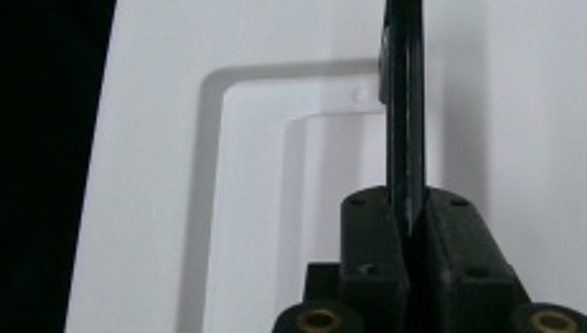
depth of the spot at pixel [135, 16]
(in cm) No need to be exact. 17 centimeters
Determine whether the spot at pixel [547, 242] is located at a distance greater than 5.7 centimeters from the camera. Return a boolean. true
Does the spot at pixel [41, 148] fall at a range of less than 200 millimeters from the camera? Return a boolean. false
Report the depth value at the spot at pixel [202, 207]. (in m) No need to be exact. 0.15 meters
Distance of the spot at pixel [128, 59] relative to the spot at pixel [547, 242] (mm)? 127 millimeters
